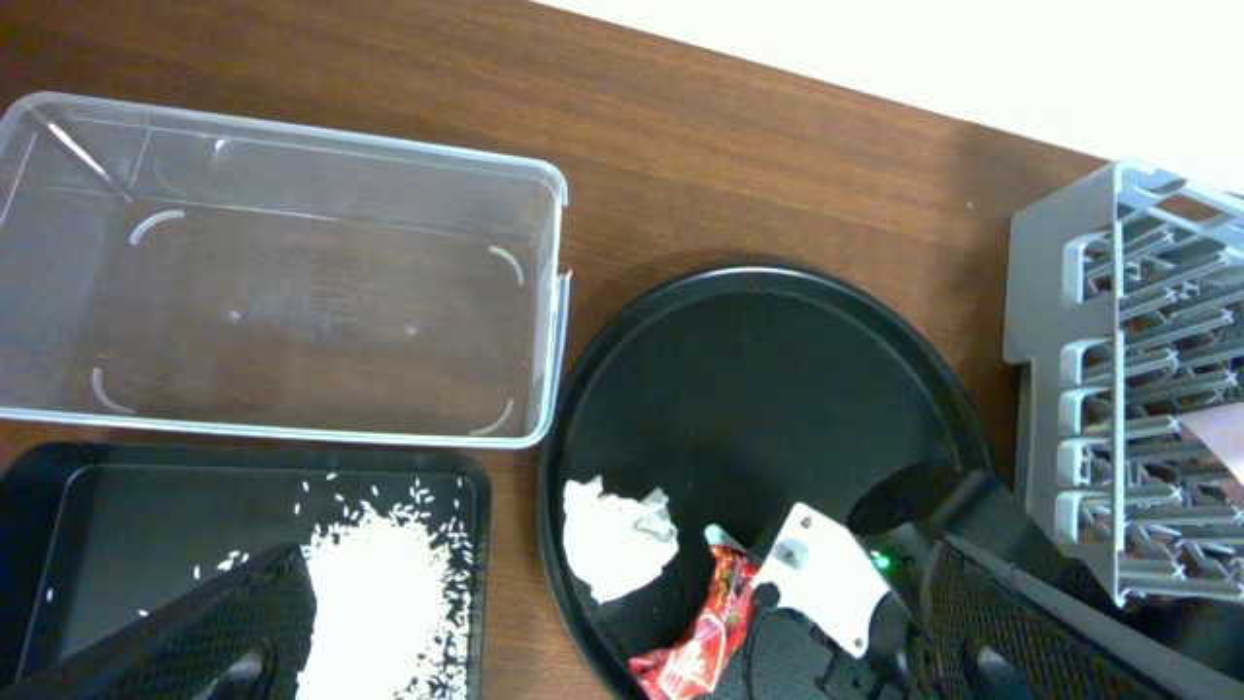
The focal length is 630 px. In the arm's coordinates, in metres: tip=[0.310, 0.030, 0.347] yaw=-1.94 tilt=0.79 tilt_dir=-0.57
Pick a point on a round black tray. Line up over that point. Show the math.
Round black tray: pixel (759, 391)
Going straight down, the gripper lands at: (522, 557)
Error right in the image ~ 0.178 m
Error up in the image ~ 0.127 m
Image right, in the arm's axes = (cos(yaw), sin(yaw)) = (cos(-1.94), sin(-1.94)) = (-0.361, -0.933)
Image up, in the arm's axes = (-sin(yaw), cos(yaw)) = (0.933, -0.361)
Move = error right * image right + error up * image up = 0.178 * (-0.361, -0.933) + 0.127 * (0.933, -0.361) = (0.054, -0.212) m
Target = tip + move = (0.310, 0.030) + (0.054, -0.212) = (0.364, -0.182) m
Distance to move = sqrt(0.054**2 + (-0.212)**2) = 0.219 m
Lined up already (within 0.02 m)? 0.219 >= 0.02, so no
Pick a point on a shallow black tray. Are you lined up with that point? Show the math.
Shallow black tray: pixel (119, 514)
Going straight down, the gripper lands at: (522, 557)
Error right in the image ~ -0.250 m
Error up in the image ~ 0.022 m
Image right, in the arm's axes = (cos(yaw), sin(yaw)) = (cos(-1.94), sin(-1.94)) = (-0.361, -0.933)
Image up, in the arm's axes = (-sin(yaw), cos(yaw)) = (0.933, -0.361)
Move = error right * image right + error up * image up = -0.250 * (-0.361, -0.933) + 0.022 * (0.933, -0.361) = (0.111, 0.225) m
Target = tip + move = (0.310, 0.030) + (0.111, 0.225) = (0.421, 0.255) m
Distance to move = sqrt(0.111**2 + 0.225**2) = 0.251 m
Lined up (within 0.02 m)? 0.251 >= 0.02, so no
